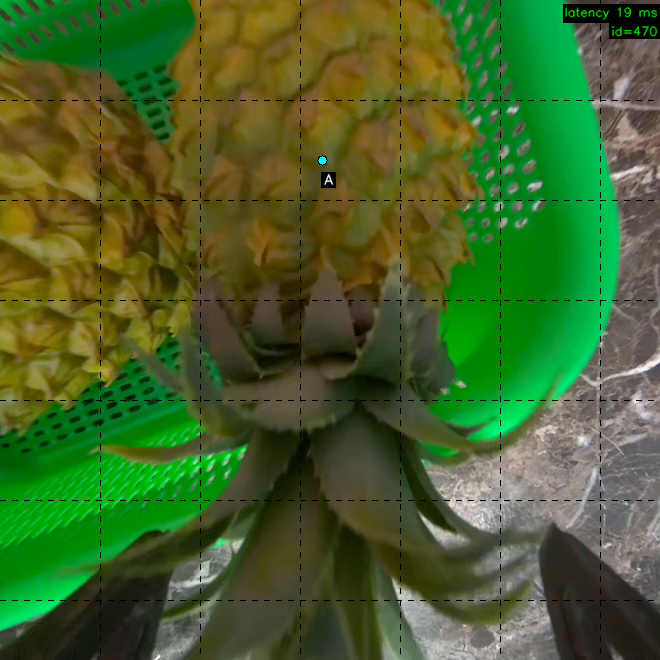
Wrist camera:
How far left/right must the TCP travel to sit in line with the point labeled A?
Close to 0.9 centimeters left.
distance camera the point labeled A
Maybe 9.6 centimeters.
